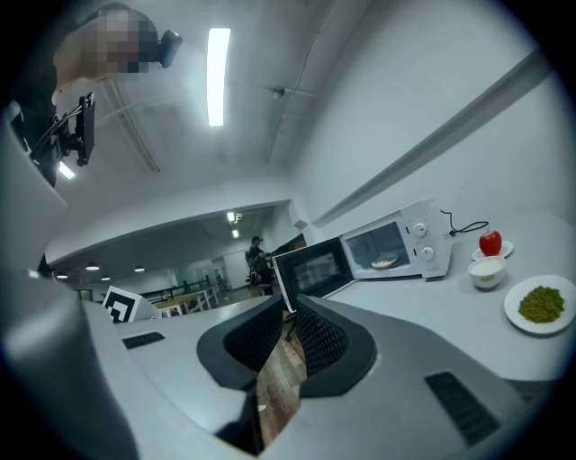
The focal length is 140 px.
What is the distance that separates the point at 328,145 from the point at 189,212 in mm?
2594

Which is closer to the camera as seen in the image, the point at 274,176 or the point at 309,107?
the point at 309,107

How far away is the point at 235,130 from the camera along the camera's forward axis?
2.00m

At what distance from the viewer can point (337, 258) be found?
64.5cm

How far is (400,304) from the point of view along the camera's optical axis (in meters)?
0.29

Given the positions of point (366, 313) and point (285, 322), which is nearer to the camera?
point (366, 313)

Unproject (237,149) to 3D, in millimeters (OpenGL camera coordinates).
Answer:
(-1056, 1642, -2448)

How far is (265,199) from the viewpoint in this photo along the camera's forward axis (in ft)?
8.86

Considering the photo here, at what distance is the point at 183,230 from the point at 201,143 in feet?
11.58

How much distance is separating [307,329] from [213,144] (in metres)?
2.99

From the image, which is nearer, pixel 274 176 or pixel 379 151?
pixel 379 151

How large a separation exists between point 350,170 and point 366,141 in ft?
1.34

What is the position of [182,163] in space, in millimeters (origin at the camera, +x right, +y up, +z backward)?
(-2161, 1358, -2183)

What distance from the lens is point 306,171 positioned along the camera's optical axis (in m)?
2.42

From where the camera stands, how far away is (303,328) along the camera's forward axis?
88 mm

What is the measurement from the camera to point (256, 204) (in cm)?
261.4

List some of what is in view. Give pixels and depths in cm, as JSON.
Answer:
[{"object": "food", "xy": [384, 262], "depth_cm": 50.2}]

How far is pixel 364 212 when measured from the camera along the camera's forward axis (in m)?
1.68
